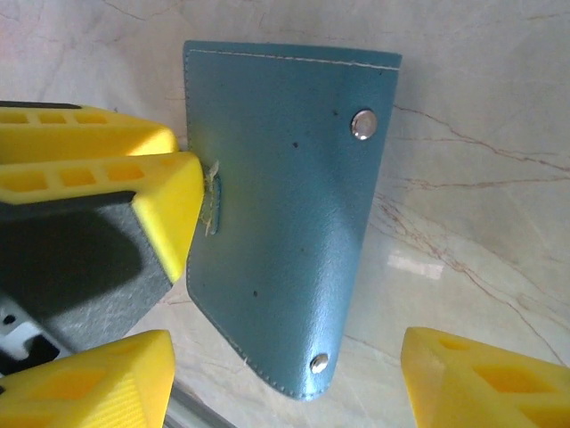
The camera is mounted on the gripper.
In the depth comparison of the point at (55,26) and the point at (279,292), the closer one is the point at (279,292).
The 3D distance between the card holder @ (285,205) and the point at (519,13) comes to 6.8 centimetres.
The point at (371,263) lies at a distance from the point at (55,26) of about 20.5 centimetres.
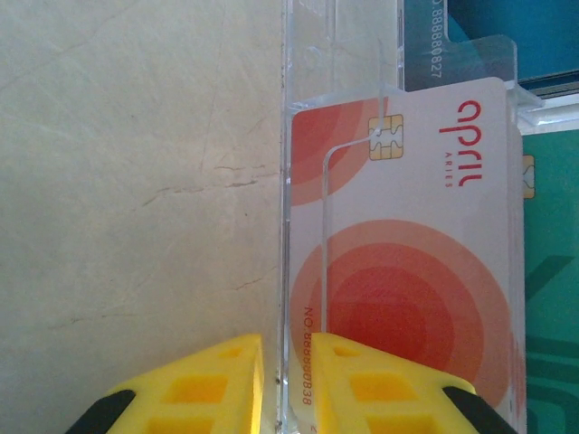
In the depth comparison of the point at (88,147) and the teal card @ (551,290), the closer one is the point at (88,147).
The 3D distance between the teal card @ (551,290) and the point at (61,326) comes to 12.0 centimetres.
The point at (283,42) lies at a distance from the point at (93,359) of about 9.9 centimetres.
